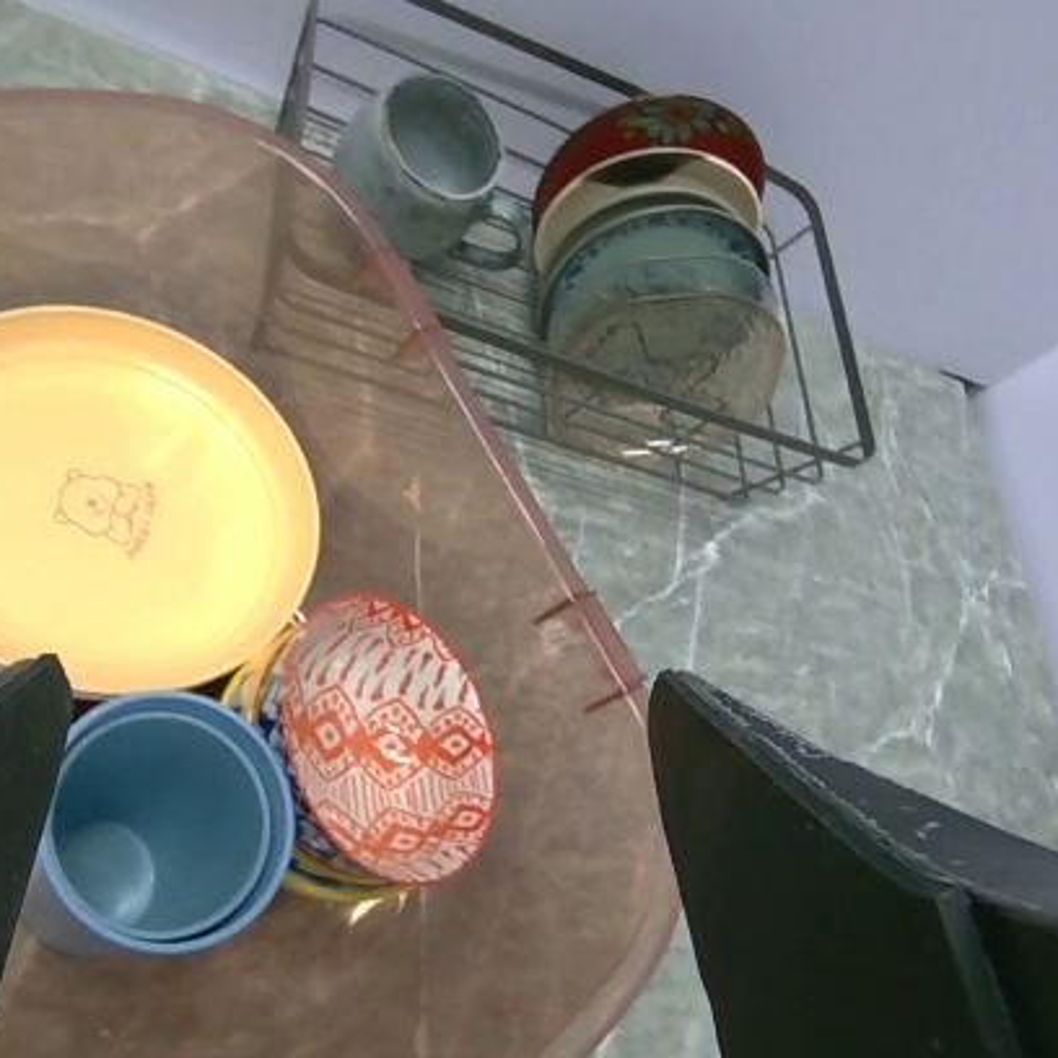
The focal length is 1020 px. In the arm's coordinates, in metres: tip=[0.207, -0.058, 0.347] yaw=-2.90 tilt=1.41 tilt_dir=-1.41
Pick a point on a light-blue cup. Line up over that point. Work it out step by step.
Light-blue cup: at (167, 838)
Where the gripper would land: (65, 912)
Gap right in the picture ~ 0.052 m
Gap up in the picture ~ 0.049 m
Picture right, in the arm's axes = (cos(yaw), sin(yaw)) = (cos(-2.90), sin(-2.90)) = (-0.971, -0.239)
Picture up, in the arm's axes = (-sin(yaw), cos(yaw)) = (0.239, -0.971)
Move = gap right * picture right + gap up * picture up = 0.052 * (-0.971, -0.239) + 0.049 * (0.239, -0.971) = (-0.039, -0.060) m
Goal = tip + move = (0.207, -0.058) + (-0.039, -0.060) = (0.168, -0.118) m
Distance to move = sqrt((-0.039)**2 + (-0.060)**2) = 0.072 m
Already lined up (within 0.02 m)? 0.072 >= 0.02, so no
